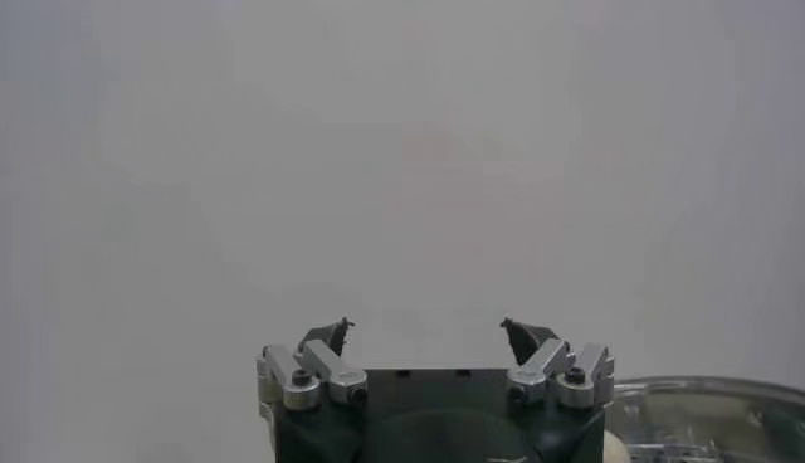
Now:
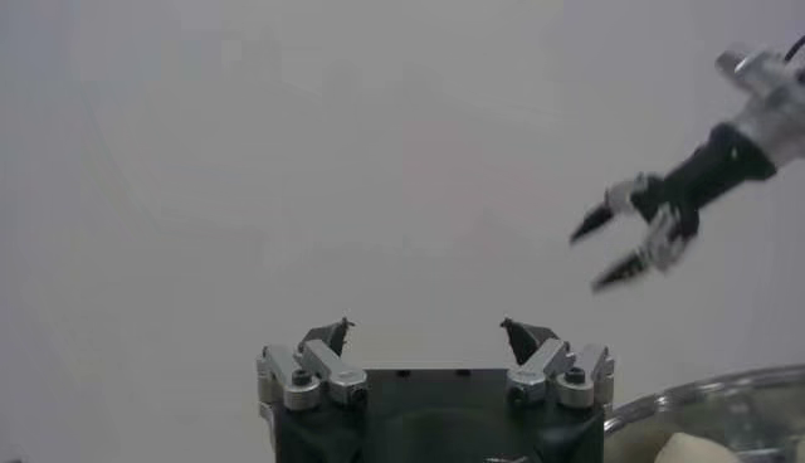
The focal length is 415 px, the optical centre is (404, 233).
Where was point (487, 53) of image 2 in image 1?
[478, 51]
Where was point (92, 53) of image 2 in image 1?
out of view
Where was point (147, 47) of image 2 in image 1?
out of view
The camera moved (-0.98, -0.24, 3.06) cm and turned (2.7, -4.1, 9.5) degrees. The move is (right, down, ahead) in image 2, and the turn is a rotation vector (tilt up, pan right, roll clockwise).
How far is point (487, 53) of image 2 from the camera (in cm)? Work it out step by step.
Same point in image 1: (478, 51)
Lens distortion: small
With the camera's turn undone = (478, 51) rotated by (-2.7, 4.1, -9.5) degrees = (478, 60)
Parallax in x = 478 - 487 = -9 px, too small to triangulate
Depth ≈ 67.6 cm
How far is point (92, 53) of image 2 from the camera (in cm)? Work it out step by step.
Same point in image 1: out of view, so can't triangulate
Depth ≈ 62.7 cm
